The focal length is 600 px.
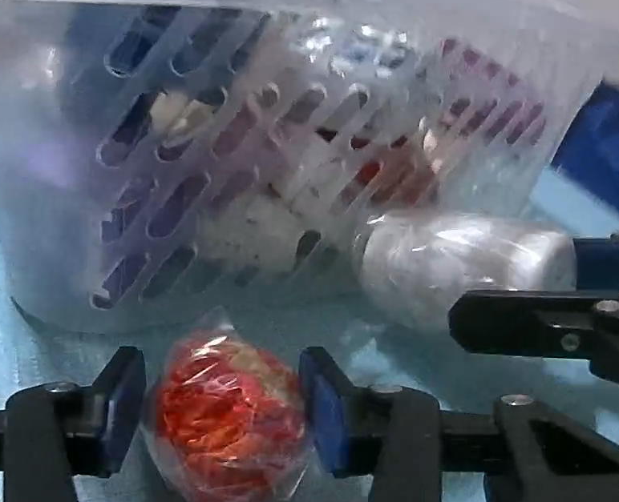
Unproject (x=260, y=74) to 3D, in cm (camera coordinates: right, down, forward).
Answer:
(-1.3, -4.8, 15.8)

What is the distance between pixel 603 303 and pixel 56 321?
0.555 ft

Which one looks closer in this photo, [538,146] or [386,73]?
[386,73]

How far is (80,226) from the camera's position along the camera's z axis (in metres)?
0.166

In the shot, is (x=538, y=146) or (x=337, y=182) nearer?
(x=337, y=182)

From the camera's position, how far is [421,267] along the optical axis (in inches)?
7.57

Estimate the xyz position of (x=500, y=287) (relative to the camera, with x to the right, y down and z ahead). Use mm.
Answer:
(58, 11, 176)

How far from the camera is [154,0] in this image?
0.124 meters

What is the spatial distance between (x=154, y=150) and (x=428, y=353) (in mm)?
128

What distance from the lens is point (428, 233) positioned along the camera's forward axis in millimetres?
197

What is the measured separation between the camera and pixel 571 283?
18.8 cm

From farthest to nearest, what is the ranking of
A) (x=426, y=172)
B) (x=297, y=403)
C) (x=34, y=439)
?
(x=426, y=172) > (x=297, y=403) > (x=34, y=439)

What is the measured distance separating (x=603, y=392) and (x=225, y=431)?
175mm

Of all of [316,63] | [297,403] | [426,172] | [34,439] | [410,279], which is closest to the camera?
[34,439]

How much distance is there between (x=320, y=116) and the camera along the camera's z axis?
0.179 m

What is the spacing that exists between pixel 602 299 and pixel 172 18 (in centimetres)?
13.0

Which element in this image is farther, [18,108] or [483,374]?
[483,374]

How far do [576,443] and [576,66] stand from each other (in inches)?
7.51

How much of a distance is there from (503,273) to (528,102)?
8.8 cm

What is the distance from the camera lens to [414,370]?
0.701 feet

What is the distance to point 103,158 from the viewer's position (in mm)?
153

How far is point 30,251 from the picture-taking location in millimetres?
173

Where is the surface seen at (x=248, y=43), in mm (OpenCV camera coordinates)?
(-15, -54, 150)
